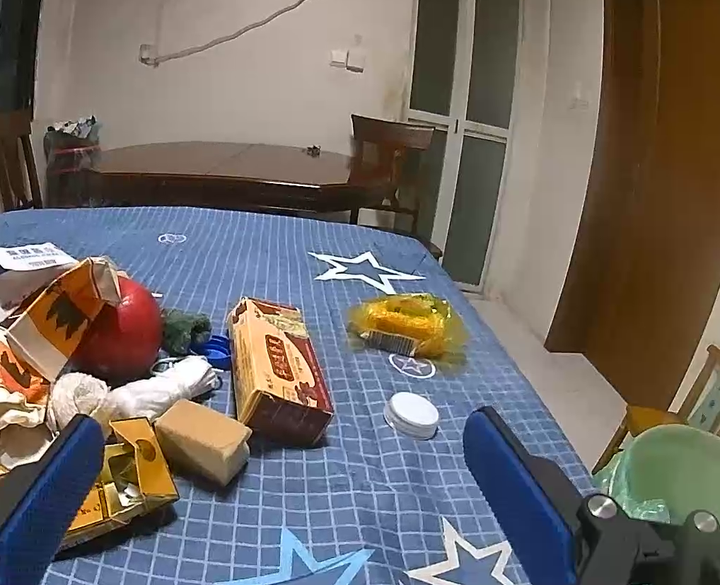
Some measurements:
The estimated depth of point (361, 265) from the camera is 57.0 centimetres.
Of point (56, 339) and point (184, 508), the one in front from the camera's view is point (184, 508).
Of point (466, 236) and point (107, 521), the camera is farther from point (466, 236).
Going straight from point (184, 508) to point (107, 521) covers 4.5 centimetres.
Judging by eye, point (161, 504) is 17.7 centimetres from the camera.
The range from the camera to point (431, 446) is 27.4 centimetres.
A straight line from point (161, 504) to point (361, 265) would be 42.7 centimetres long.
